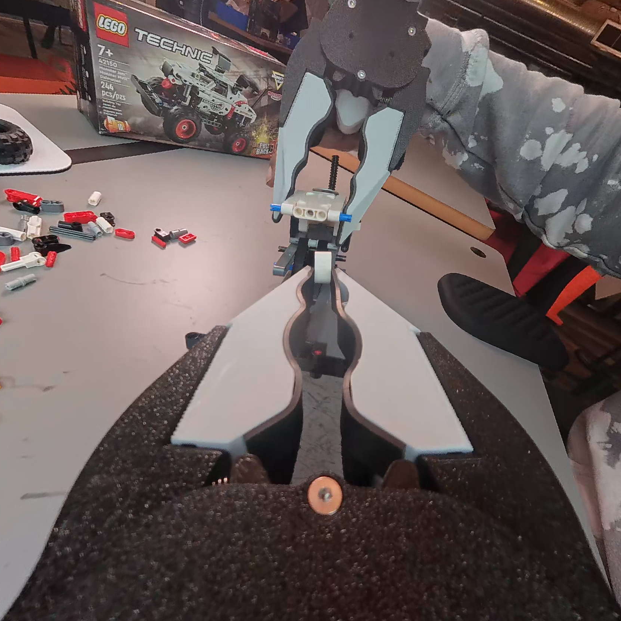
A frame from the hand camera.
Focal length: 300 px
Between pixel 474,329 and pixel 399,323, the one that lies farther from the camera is pixel 474,329.
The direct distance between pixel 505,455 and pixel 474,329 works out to 33.9 centimetres.
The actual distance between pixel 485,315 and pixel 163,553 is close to 40.6 centimetres.
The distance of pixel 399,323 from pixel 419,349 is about 1.3 centimetres.
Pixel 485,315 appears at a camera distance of 36.9 centimetres.
